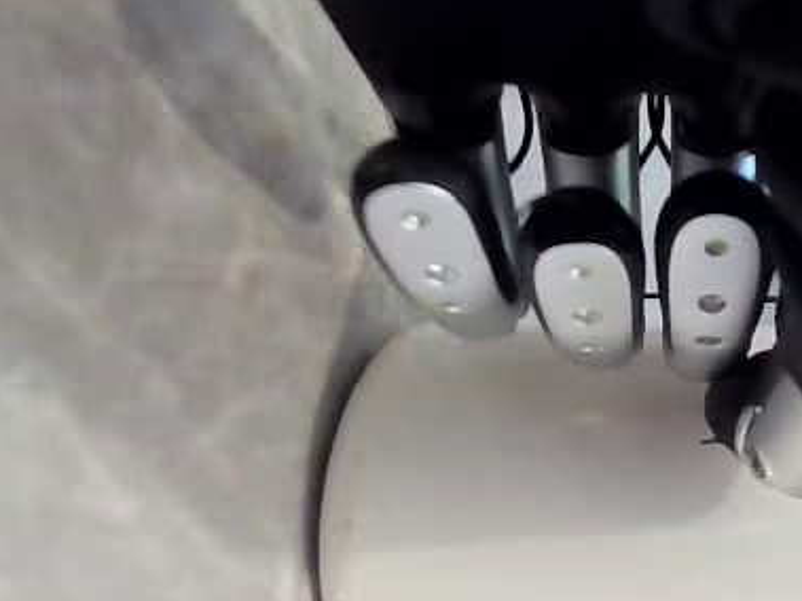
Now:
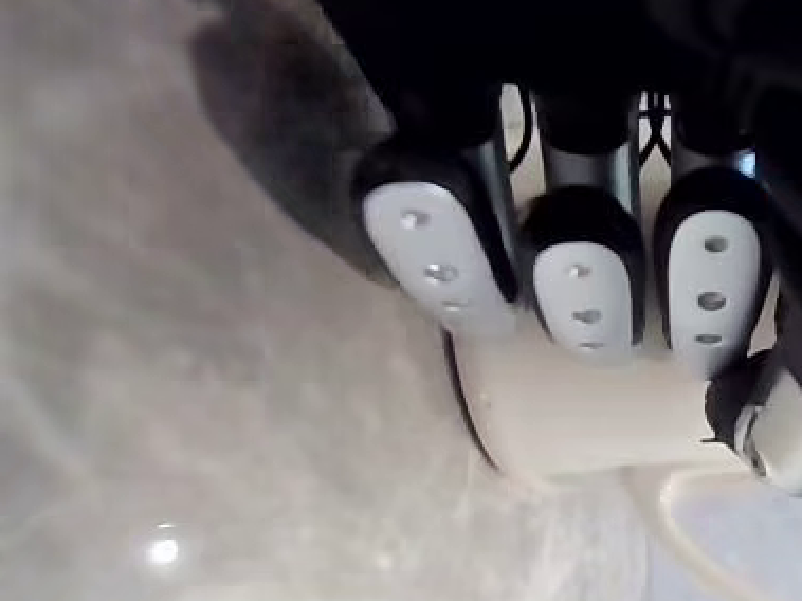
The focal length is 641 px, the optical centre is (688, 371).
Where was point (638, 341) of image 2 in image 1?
on the gripper
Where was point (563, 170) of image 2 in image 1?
on the gripper
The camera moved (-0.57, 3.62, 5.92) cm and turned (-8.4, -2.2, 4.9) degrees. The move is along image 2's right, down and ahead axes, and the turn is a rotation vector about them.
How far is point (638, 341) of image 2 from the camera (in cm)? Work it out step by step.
In image 1: it moves with the camera, so can't triangulate
Estimated depth: about 11.2 cm
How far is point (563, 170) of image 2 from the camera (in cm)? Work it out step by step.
In image 1: it moves with the camera, so can't triangulate
Estimated depth: about 11.2 cm
